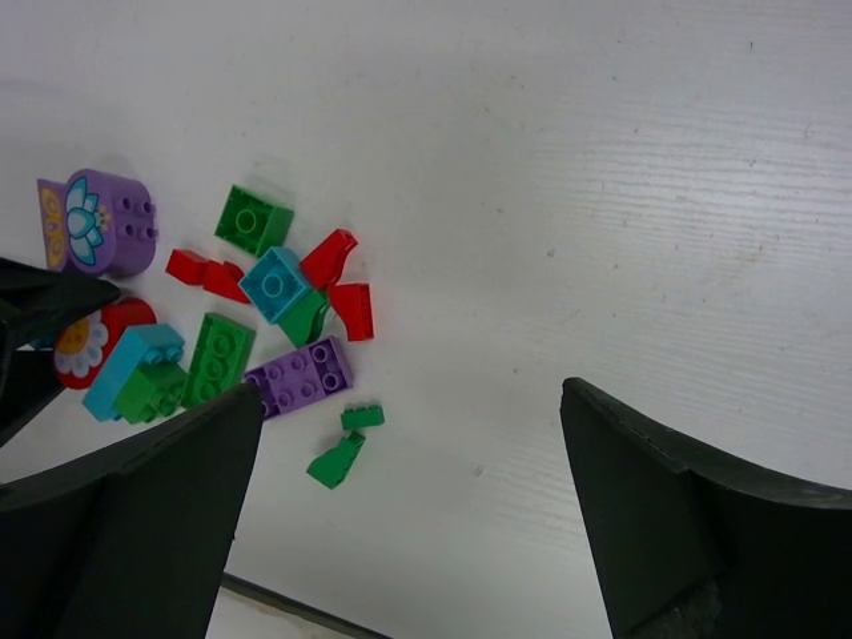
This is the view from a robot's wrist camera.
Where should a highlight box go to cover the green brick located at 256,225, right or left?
left
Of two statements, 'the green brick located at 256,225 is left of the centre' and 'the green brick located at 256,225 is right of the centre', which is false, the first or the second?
the second
